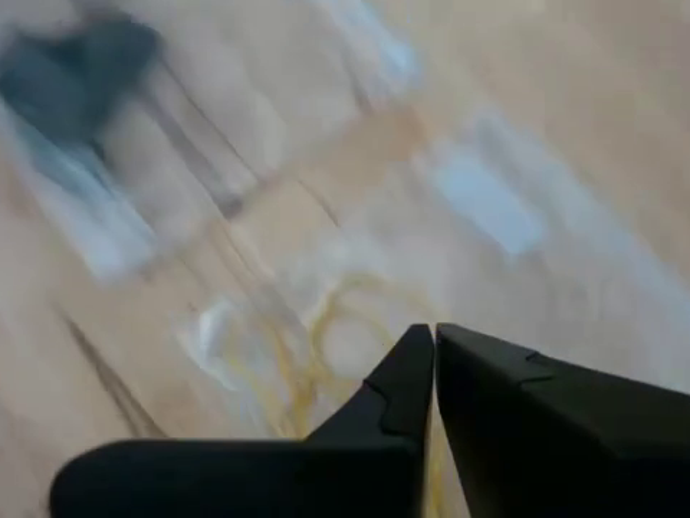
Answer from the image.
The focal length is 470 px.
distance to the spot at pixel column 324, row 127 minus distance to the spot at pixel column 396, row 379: 124 millimeters
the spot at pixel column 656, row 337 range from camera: 162 millimeters
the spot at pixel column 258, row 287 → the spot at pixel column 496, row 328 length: 91 millimeters
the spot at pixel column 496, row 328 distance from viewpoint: 168 millimeters
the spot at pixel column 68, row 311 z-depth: 186 millimeters
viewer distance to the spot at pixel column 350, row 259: 181 millimeters
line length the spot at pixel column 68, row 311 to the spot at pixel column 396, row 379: 160 millimeters
